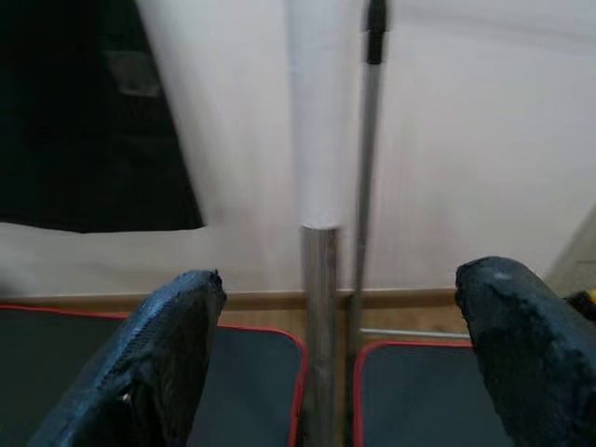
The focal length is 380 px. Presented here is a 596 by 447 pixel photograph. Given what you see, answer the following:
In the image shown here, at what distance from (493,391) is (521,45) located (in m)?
0.46

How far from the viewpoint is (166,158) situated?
0.51m

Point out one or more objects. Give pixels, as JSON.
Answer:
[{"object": "handle", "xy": [318, 280]}]

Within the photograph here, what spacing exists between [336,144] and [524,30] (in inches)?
15.89

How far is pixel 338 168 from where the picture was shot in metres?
0.14

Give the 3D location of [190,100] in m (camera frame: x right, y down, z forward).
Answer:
(-0.137, -0.152, 0.481)

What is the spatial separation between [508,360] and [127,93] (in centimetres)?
47.6

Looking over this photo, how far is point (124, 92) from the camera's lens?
1.454 feet

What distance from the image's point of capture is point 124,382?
61mm

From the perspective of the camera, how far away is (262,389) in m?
0.35

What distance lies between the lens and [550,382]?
6.5cm

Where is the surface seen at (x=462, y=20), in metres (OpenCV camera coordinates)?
(0.178, -0.213, 0.401)

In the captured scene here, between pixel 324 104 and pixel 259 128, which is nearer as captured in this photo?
pixel 324 104

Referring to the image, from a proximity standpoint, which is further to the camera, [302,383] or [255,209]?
[255,209]

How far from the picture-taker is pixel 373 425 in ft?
1.06

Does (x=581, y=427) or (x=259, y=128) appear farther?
(x=259, y=128)

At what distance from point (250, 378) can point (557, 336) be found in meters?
0.34

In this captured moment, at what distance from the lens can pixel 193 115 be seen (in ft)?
1.63
